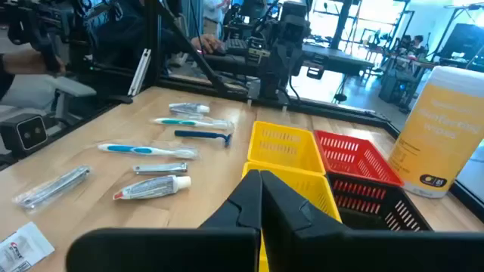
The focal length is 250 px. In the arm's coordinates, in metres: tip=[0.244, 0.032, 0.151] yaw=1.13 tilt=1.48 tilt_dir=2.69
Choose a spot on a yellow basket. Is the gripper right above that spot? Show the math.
Yellow basket: pixel (283, 146)
Where the gripper would land: below the picture
Error right in the picture ≈ 0.098 m
Error up in the picture ≈ 0.339 m
Picture right, in the arm's axes = (cos(yaw), sin(yaw)) = (cos(1.13), sin(1.13)) = (0.427, 0.904)
Picture up, in the arm's axes = (-sin(yaw), cos(yaw)) = (-0.904, 0.427)
Move = error right × picture right + error up × picture up = 0.098 × (0.427, 0.904) + 0.339 × (-0.904, 0.427) = (-0.265, 0.233) m
Target = tip + move = (0.244, 0.032) + (-0.265, 0.233) = (-0.021, 0.265) m
Distance to move = √((-0.265)² + 0.233²) = 0.353 m
Lined up (within 0.02 m)? 0.353 ≥ 0.02, so no
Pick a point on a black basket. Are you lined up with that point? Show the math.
Black basket: pixel (375, 205)
Where the gripper would land: below the picture
Error right in the picture ≈ 0.210 m
Error up in the picture ≈ 0.186 m
Picture right, in the arm's axes = (cos(yaw), sin(yaw)) = (cos(1.13), sin(1.13)) = (0.427, 0.904)
Picture up, in the arm's axes = (-sin(yaw), cos(yaw)) = (-0.904, 0.427)
Move = error right × picture right + error up × picture up = 0.210 × (0.427, 0.904) + 0.186 × (-0.904, 0.427) = (-0.078, 0.269) m
Target = tip + move = (0.244, 0.032) + (-0.078, 0.269) = (0.166, 0.301) m
Distance to move = √((-0.078)² + 0.269²) = 0.280 m
Lined up (within 0.02 m)? 0.280 ≥ 0.02, so no
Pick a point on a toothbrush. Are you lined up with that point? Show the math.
Toothbrush: pixel (184, 153)
Where the gripper would land: below the picture
Error right in the picture ≈ -0.084 m
Error up in the picture ≈ 0.276 m
Picture right, in the arm's axes = (cos(yaw), sin(yaw)) = (cos(1.13), sin(1.13)) = (0.427, 0.904)
Picture up, in the arm's axes = (-sin(yaw), cos(yaw)) = (-0.904, 0.427)
Move = error right × picture right + error up × picture up = -0.084 × (0.427, 0.904) + 0.276 × (-0.904, 0.427) = (-0.285, 0.042) m
Target = tip + move = (0.244, 0.032) + (-0.285, 0.042) = (-0.041, 0.074) m
Distance to move = √((-0.285)² + 0.042²) = 0.288 m
Lined up (within 0.02 m)? 0.288 ≥ 0.02, so no
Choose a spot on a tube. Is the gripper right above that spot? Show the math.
Tube: pixel (156, 187)
Where the gripper would land: below the picture
Error right in the picture ≈ -0.099 m
Error up in the picture ≈ 0.174 m
Picture right, in the arm's axes = (cos(yaw), sin(yaw)) = (cos(1.13), sin(1.13)) = (0.427, 0.904)
Picture up, in the arm's axes = (-sin(yaw), cos(yaw)) = (-0.904, 0.427)
Move = error right × picture right + error up × picture up = -0.099 × (0.427, 0.904) + 0.174 × (-0.904, 0.427) = (-0.200, -0.015) m
Target = tip + move = (0.244, 0.032) + (-0.200, -0.015) = (0.044, 0.017) m
Distance to move = √((-0.200)² + (-0.015)²) = 0.201 m
Lined up (within 0.02 m)? 0.201 ≥ 0.02, so no
